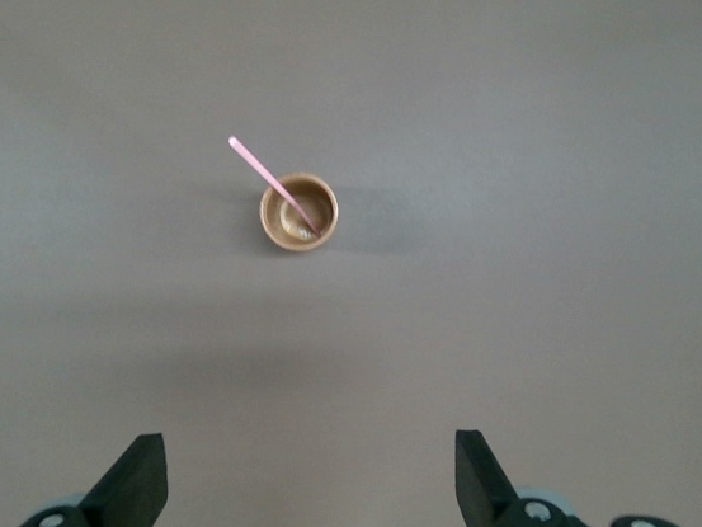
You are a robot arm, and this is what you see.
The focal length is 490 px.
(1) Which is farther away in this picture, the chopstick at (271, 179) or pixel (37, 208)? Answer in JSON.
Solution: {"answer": "pixel (37, 208)"}
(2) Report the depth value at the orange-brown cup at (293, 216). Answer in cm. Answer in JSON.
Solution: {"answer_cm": 58.0}
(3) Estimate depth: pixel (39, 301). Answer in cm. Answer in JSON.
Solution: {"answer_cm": 64.6}
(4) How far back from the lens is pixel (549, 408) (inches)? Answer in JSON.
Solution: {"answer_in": 26.1}
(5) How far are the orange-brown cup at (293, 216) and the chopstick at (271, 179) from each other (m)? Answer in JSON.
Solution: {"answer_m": 0.084}
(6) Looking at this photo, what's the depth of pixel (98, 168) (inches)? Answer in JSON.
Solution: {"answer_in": 24.9}
